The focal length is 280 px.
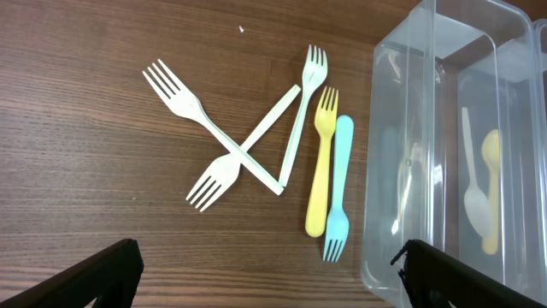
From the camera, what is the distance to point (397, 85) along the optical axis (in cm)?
29.3

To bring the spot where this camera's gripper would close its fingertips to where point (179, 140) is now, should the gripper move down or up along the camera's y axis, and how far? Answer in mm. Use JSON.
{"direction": "up", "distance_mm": 47}

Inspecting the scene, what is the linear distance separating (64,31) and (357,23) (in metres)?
0.317

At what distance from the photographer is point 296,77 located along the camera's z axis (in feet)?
1.017

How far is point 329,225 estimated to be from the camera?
0.283 metres

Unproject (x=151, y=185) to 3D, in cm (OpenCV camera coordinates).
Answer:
(-11.0, 2.8, 24.9)

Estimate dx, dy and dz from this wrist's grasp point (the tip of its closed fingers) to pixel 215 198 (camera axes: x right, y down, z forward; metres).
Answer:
(-0.053, 0.007, 0.164)

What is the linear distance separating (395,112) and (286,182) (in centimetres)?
13.6

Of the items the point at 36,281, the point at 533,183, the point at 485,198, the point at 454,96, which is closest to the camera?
the point at 36,281

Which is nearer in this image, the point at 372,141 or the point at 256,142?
the point at 256,142

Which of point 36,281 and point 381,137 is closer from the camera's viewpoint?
point 36,281

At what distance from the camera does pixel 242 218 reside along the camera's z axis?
0.268 m

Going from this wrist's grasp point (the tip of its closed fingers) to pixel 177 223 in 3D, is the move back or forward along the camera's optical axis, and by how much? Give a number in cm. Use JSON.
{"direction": "forward", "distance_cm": 15.5}

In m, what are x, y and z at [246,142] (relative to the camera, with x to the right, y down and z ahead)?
(-0.027, -0.012, 0.278)

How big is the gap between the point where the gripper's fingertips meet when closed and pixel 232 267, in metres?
0.181

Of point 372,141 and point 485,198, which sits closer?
point 372,141

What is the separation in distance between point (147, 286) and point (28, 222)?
0.106m

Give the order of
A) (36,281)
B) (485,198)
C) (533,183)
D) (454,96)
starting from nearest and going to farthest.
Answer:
1. (36,281)
2. (533,183)
3. (485,198)
4. (454,96)

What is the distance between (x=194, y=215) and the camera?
0.255m

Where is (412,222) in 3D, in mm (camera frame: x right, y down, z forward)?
(119, 58, 237)

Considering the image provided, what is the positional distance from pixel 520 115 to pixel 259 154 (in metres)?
0.290

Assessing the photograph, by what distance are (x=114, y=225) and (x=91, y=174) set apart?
0.158 ft

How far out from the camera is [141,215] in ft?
0.797

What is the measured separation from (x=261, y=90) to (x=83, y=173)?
18.3 cm

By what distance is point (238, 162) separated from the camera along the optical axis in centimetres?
26.4

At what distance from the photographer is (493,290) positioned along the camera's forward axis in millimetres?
61

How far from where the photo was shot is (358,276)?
29.2cm
